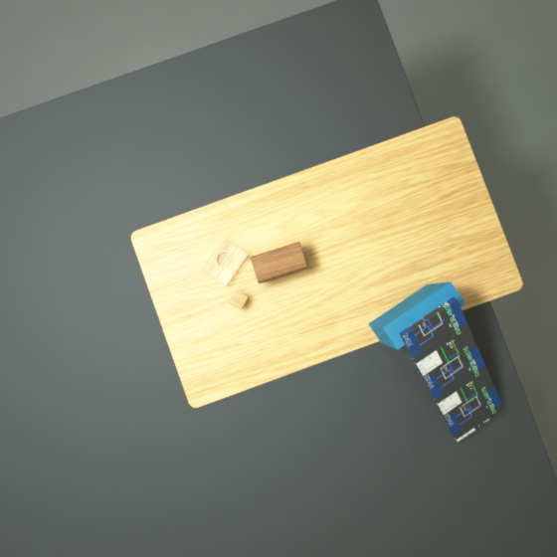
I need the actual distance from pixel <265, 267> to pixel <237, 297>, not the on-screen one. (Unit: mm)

73 mm.

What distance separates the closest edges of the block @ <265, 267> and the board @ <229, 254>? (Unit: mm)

8 mm.

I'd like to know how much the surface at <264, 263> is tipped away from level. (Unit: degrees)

0°.

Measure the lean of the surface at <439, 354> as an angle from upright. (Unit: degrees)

59°.

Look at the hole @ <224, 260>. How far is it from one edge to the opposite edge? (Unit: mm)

25 mm.

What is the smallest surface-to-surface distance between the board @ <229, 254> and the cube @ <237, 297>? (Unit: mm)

15 mm.

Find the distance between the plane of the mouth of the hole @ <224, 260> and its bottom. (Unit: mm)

8 mm.

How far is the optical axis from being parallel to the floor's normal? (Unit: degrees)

2°.

